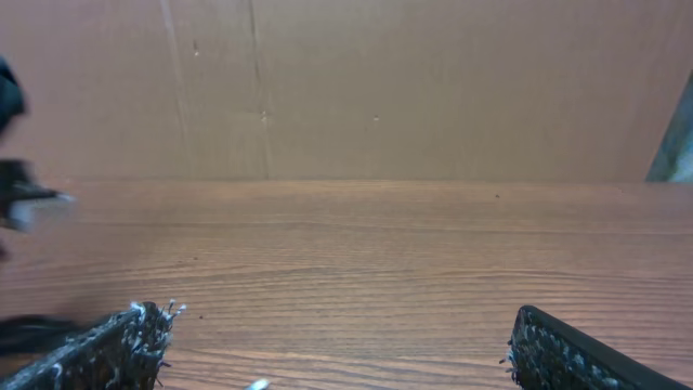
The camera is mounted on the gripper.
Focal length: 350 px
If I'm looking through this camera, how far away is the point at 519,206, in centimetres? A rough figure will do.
53 centimetres.

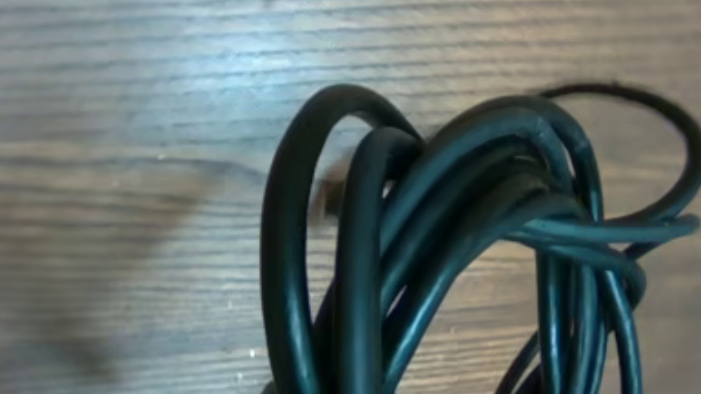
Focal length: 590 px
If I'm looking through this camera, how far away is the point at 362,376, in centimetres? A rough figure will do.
7 centimetres.

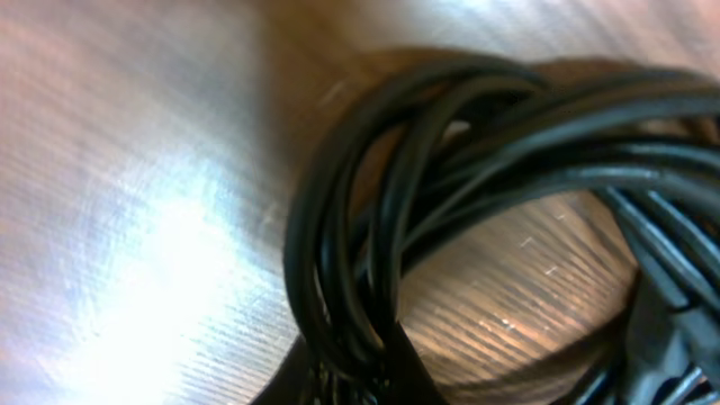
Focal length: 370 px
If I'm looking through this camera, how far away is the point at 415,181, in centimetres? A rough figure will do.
7 centimetres.

